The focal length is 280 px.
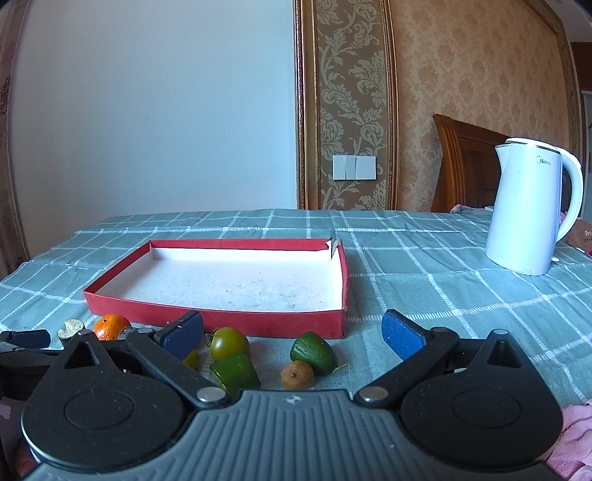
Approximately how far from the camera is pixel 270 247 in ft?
1.415

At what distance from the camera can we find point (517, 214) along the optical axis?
35.7cm

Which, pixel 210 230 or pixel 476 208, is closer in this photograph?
pixel 210 230

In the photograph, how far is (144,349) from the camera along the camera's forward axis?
0.072 meters

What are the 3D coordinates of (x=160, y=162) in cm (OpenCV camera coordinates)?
(-47.6, -30.3, 88.1)

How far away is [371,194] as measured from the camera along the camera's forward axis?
1.016 m

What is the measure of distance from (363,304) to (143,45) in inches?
43.79

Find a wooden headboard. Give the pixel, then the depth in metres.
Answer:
(462,162), 1.001 metres

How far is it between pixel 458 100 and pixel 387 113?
502 millimetres

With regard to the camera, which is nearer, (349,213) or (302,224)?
(302,224)

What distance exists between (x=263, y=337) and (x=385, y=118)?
3.158 ft

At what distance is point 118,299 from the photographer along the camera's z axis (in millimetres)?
262

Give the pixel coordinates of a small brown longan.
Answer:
[297, 373]

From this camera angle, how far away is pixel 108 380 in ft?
0.170

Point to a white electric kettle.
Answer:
(532,207)

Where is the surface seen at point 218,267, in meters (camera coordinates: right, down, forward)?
(-0.115, 0.032, 0.414)

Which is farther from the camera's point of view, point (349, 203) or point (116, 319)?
point (349, 203)

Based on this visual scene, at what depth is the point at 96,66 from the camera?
2.246ft

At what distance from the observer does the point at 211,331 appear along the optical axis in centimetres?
26.4

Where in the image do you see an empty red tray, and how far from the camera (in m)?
[259,320], 0.253 m

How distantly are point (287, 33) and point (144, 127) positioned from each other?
2.007 feet
